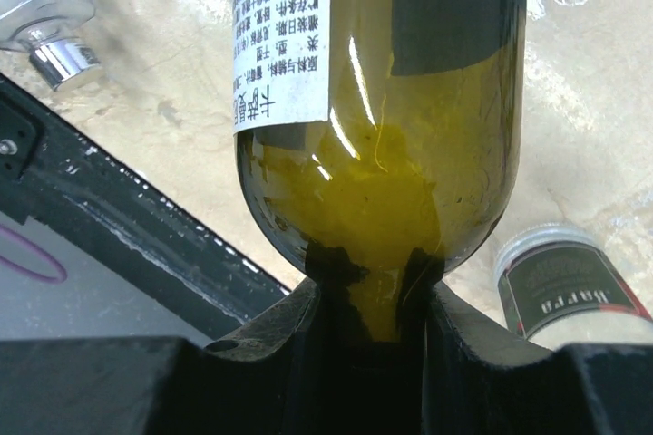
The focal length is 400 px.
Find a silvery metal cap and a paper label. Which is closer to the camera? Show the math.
Silvery metal cap: pixel (65, 62), depth: about 24.4 cm
Paper label: pixel (279, 26), depth: about 7.4 cm
Comparison: 7.4 < 24.4
Answer: paper label
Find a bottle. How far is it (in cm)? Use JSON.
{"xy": [31, 24], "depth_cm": 23.5}
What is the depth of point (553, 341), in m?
0.226
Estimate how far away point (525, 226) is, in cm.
32.8
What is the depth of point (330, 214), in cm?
8.2
